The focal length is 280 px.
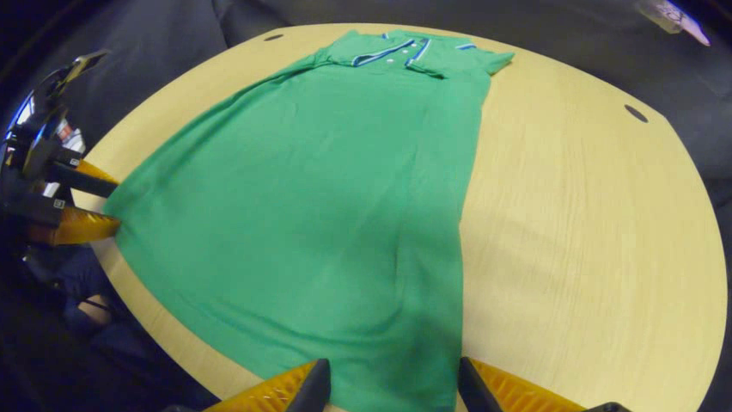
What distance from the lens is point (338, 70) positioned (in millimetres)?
329

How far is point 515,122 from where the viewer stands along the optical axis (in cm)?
23.9

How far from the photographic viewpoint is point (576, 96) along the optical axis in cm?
29.6

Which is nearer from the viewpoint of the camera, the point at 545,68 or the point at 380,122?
the point at 380,122

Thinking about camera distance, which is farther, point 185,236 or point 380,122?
point 380,122

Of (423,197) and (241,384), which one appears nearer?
(241,384)

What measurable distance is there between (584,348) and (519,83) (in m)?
0.367

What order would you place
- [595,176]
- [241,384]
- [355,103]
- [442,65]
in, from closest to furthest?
[241,384]
[595,176]
[355,103]
[442,65]

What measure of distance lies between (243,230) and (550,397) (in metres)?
0.207

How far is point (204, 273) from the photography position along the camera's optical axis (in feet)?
0.522

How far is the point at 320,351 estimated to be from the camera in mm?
126

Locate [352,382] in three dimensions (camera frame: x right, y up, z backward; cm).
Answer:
(-0.9, -10.0, -11.4)

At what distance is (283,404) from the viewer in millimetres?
81

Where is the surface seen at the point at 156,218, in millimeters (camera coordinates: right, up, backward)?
(-188, -2, -195)

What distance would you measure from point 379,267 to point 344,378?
0.242 ft

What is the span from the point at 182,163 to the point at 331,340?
0.240 m

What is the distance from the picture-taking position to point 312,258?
16.1 centimetres

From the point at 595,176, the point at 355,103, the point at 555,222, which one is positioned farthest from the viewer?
the point at 355,103

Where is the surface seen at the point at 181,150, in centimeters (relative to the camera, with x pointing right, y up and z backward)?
(-19.9, 7.8, -24.6)

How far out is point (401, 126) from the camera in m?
0.234

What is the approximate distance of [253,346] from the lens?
0.426 feet

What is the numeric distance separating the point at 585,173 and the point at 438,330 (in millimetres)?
207

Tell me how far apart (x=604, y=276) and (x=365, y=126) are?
235 mm
